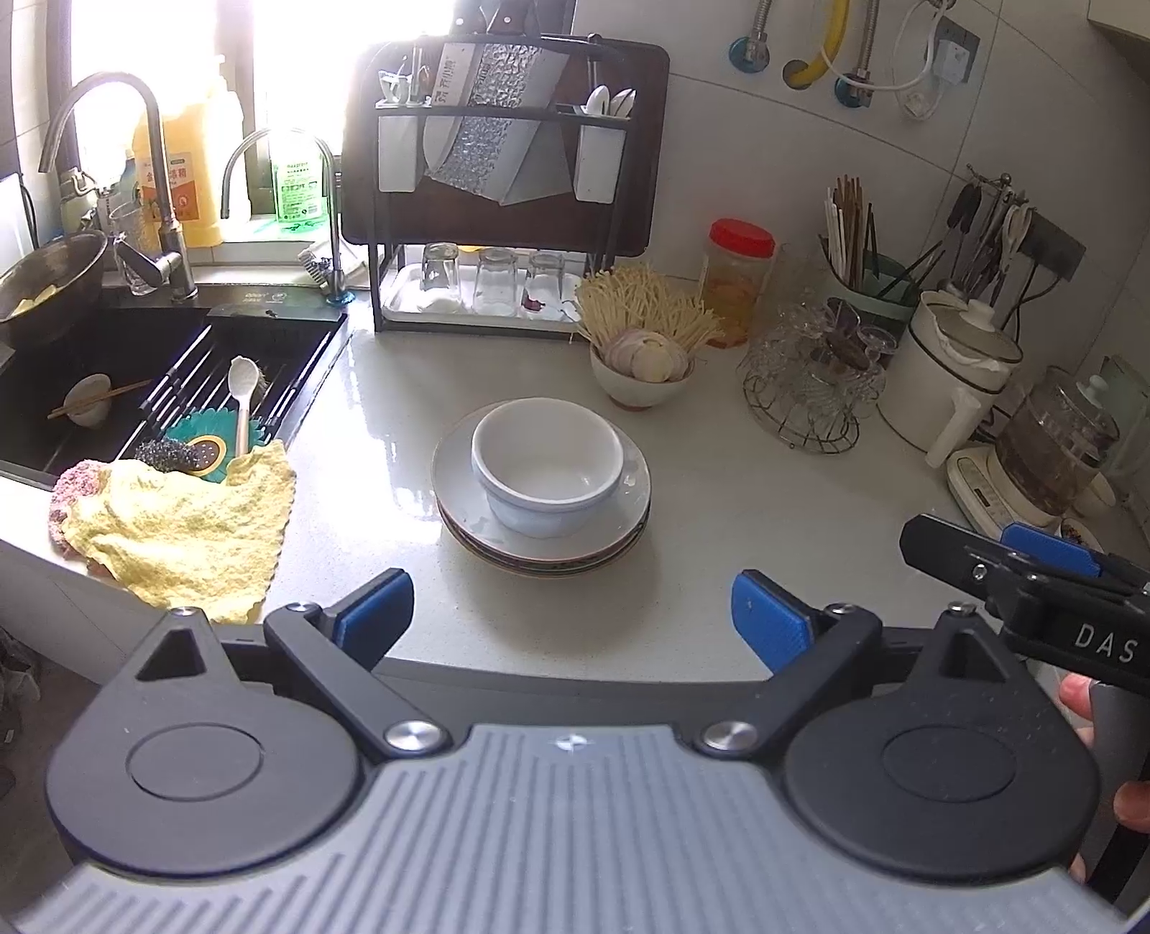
Which side should I shove the white kettle at (952, 361) from, right or left, so it slides out of the frame across the closer side edge? Answer: Left.
Suppose the image is cut in two down the middle and only the right piece is saved. Is the white kettle at (952, 361) in the saved piece? Answer: Yes.
